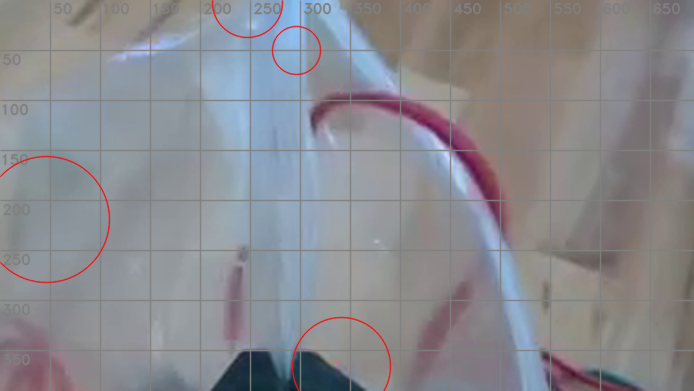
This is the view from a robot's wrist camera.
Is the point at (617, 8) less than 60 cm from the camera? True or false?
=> True
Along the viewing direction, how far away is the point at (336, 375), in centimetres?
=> 9.7
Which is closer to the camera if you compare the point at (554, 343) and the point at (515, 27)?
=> point at (554, 343)
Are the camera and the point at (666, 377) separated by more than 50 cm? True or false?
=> False
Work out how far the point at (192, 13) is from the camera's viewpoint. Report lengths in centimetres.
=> 43.4
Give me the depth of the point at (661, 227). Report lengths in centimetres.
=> 37.8
